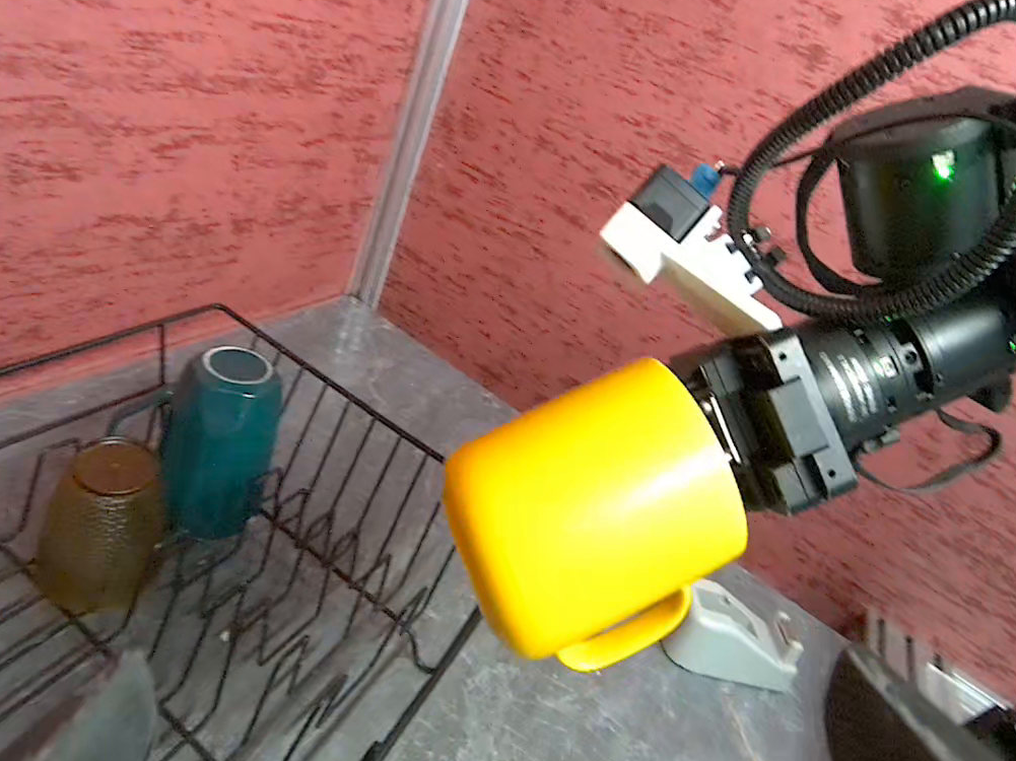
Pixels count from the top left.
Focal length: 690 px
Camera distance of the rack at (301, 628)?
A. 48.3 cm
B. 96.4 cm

A

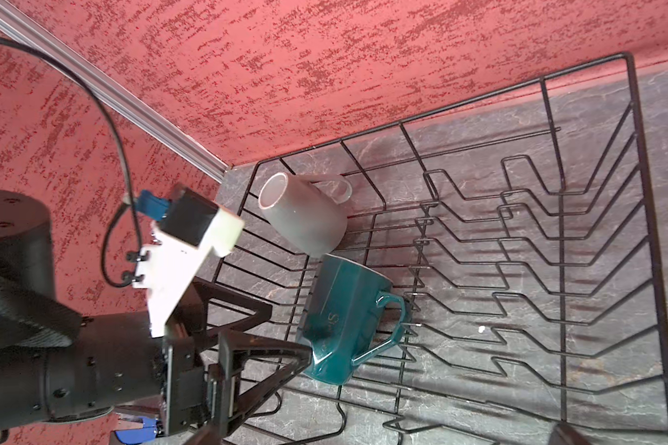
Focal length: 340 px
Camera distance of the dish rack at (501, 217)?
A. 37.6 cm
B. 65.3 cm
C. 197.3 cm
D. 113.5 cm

A

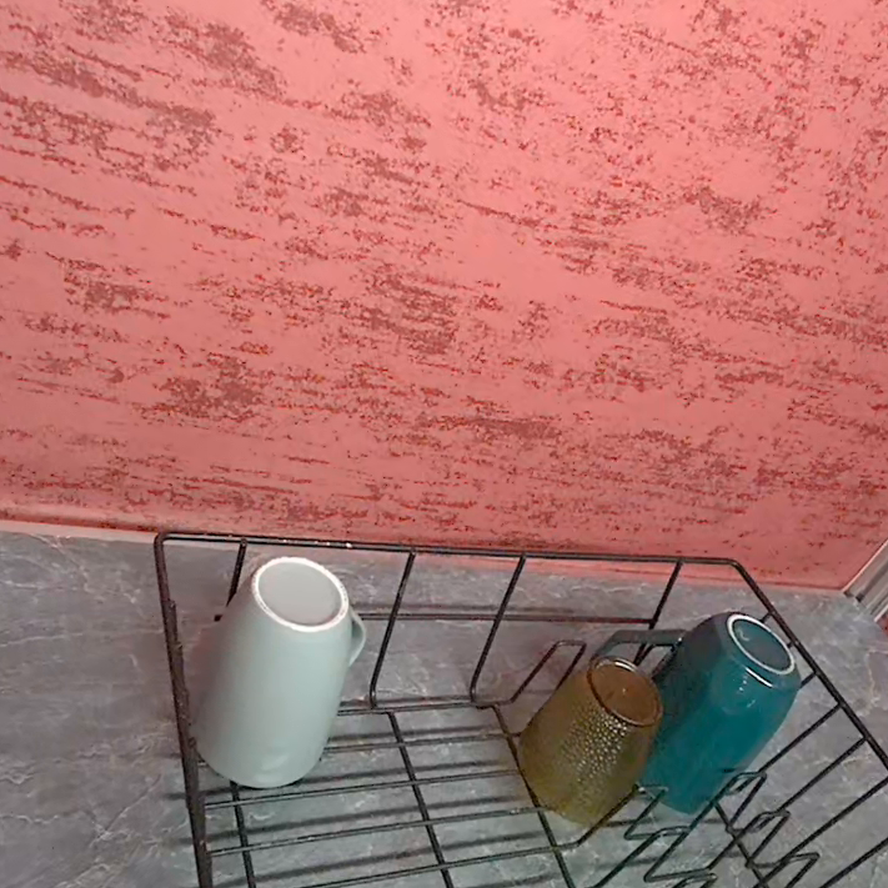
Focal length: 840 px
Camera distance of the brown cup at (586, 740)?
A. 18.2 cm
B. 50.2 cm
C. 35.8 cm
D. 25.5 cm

B

